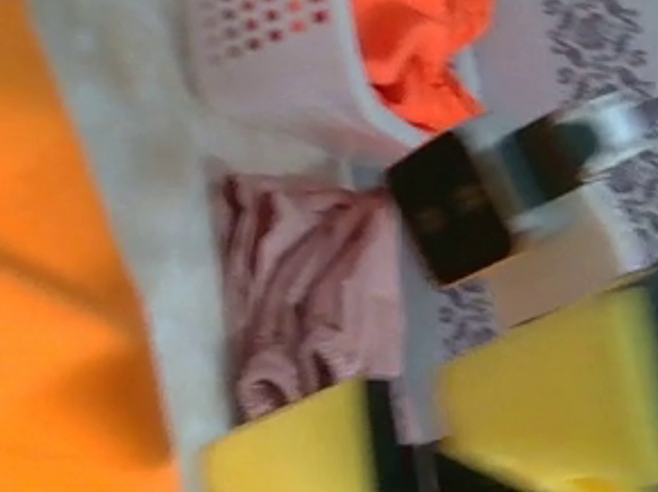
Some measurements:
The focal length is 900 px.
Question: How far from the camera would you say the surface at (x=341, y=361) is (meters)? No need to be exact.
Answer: 0.48 metres.

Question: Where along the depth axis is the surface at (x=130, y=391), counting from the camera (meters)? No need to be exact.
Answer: 0.28 metres.

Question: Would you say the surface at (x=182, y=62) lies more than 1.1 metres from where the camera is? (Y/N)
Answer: N.

